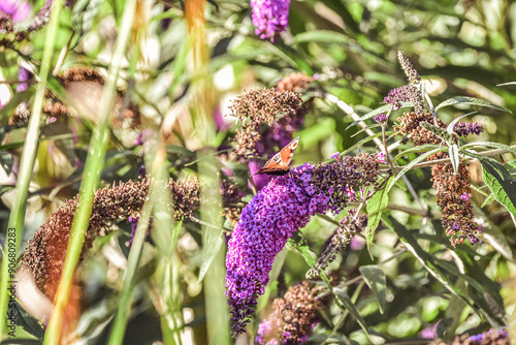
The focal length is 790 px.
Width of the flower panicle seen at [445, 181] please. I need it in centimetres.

2.5 cm

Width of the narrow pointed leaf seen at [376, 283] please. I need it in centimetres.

1.5 cm

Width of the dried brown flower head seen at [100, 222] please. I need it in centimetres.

3.0 cm

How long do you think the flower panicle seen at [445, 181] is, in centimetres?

9.5 cm

